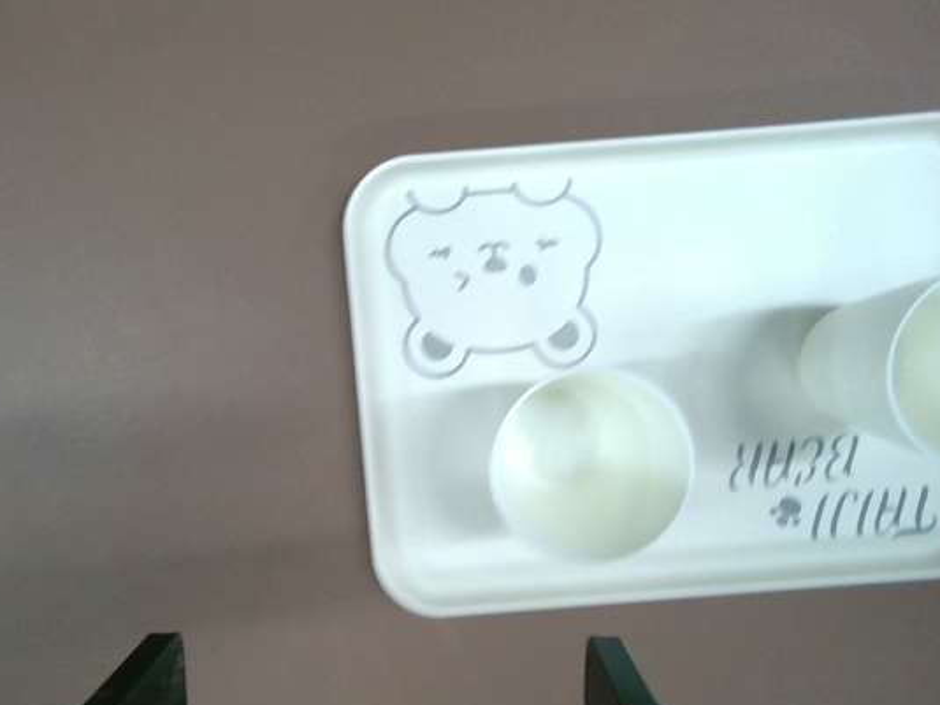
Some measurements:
Picture-wise, does getting the tray @ (680, 259) to the cup require moving it down or up? Down
Considering only the image, should the tray @ (680, 259) be slid left or right to align with the gripper? Left
gripper needs to line up with the cup — move left or right? Right
